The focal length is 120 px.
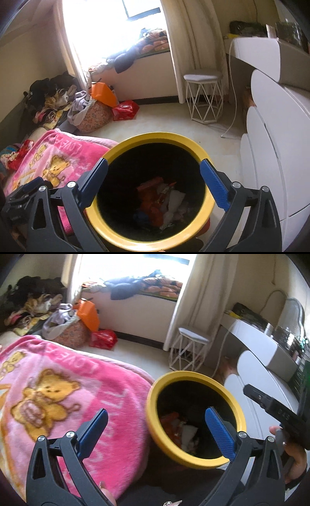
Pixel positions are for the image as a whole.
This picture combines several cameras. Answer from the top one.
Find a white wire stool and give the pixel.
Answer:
[203,97]

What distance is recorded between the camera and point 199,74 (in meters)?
0.86

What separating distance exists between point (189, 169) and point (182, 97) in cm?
96.9

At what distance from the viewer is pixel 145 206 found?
1.023ft

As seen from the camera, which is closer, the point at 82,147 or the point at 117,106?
the point at 82,147

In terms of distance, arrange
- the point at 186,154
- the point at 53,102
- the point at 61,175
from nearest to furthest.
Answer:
the point at 186,154, the point at 61,175, the point at 53,102

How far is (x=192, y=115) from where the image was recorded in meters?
1.11

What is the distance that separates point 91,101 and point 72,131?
617 millimetres

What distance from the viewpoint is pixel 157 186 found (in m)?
0.36

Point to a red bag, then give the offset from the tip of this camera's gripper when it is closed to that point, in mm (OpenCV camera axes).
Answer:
(126,109), offset (-360, -261, 1354)

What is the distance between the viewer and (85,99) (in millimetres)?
1397

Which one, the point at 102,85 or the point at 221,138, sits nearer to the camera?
the point at 221,138

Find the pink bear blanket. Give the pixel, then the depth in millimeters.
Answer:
(58,155), 377 millimeters

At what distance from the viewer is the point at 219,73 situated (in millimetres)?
834

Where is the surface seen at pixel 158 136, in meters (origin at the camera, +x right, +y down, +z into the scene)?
(0.010, 0.022, 0.297)

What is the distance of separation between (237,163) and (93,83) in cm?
177.2

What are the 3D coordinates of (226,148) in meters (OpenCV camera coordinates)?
(0.548, 0.157, 0.771)

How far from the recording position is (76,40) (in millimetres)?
1220

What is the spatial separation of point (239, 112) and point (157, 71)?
3.390 feet

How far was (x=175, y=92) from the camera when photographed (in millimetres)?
1412

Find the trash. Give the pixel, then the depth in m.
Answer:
[161,198], 0.326 m

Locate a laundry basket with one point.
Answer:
(93,118)
